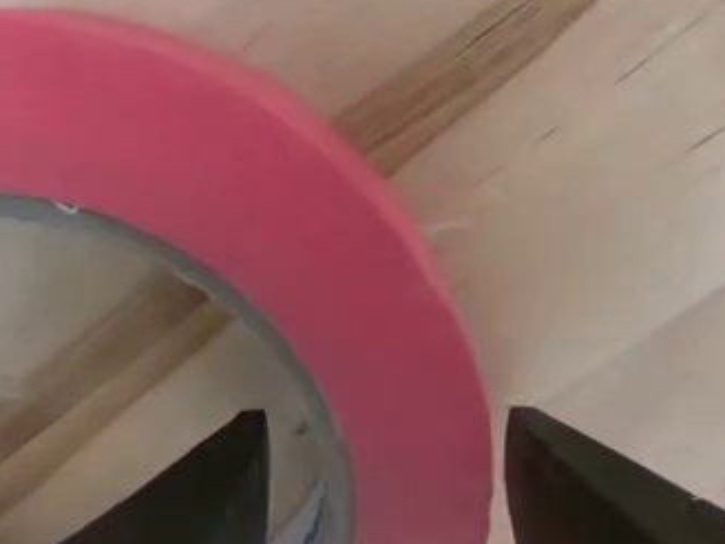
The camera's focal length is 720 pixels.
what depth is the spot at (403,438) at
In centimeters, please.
Looks like 8.3 cm.

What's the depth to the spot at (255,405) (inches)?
Close to 4.3 in.

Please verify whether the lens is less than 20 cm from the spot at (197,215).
Yes

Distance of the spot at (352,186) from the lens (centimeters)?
It's roughly 7.4 cm from the lens.

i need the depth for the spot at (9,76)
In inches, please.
Maybe 2.7 in.

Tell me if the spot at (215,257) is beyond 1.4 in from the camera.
Yes

